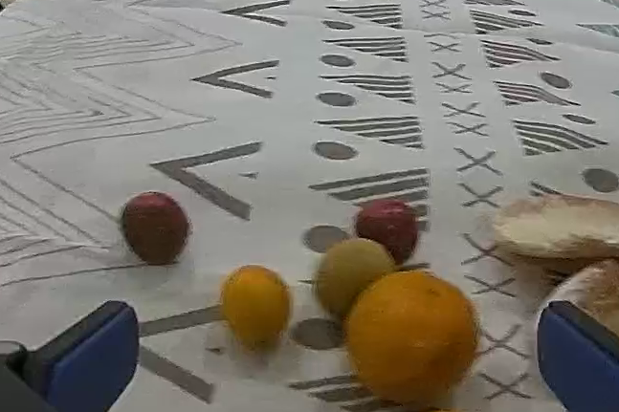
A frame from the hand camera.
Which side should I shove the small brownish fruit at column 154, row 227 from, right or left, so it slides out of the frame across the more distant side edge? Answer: Left
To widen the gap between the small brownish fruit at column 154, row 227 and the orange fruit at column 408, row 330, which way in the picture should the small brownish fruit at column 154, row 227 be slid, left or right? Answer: Left
